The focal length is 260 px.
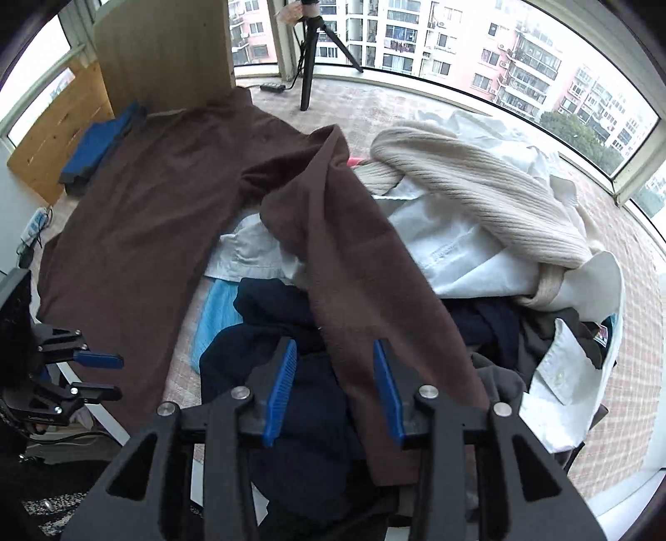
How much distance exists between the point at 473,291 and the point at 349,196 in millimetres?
110

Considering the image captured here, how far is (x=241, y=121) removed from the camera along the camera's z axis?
374mm

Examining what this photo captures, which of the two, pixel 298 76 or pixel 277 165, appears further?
pixel 298 76

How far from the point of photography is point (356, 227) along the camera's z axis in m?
0.171

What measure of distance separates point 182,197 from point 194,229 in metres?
0.077

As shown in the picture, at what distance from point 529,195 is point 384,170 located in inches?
4.77

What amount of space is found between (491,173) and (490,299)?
96 mm

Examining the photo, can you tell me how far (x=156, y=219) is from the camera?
31.0cm

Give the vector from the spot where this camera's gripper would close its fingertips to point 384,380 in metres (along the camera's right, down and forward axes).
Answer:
(0.018, 0.002, -0.041)

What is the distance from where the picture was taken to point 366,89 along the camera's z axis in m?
0.446

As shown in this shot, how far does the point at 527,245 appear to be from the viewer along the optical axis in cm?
14.2

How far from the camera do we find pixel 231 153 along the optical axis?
1.136 ft

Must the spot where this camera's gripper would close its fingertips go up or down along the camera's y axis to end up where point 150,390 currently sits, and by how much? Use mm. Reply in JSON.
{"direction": "down", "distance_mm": 97}

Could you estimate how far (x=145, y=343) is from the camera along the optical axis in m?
0.239

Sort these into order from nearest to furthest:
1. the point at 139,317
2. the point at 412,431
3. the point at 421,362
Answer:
the point at 412,431
the point at 421,362
the point at 139,317

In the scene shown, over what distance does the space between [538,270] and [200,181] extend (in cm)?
42.4

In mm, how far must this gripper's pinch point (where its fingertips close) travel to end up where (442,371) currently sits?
65

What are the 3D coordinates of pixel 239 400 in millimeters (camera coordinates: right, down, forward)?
(-29, 39, 70)

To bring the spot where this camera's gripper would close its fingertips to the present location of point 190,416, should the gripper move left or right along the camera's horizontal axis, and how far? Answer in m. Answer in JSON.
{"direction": "left", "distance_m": 0.047}

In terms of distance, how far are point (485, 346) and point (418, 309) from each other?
7.3 cm

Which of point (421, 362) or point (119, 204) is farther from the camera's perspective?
point (119, 204)

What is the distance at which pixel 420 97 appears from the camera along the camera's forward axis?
0.434m

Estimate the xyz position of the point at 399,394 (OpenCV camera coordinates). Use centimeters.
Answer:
(2.2, 3.9, 7.5)

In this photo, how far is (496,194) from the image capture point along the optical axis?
6.02 inches

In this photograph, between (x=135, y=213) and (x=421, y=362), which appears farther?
(x=135, y=213)

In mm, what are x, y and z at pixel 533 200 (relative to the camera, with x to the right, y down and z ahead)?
(158, -60, 151)

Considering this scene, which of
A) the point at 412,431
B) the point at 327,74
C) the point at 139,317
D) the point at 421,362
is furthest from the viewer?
the point at 327,74
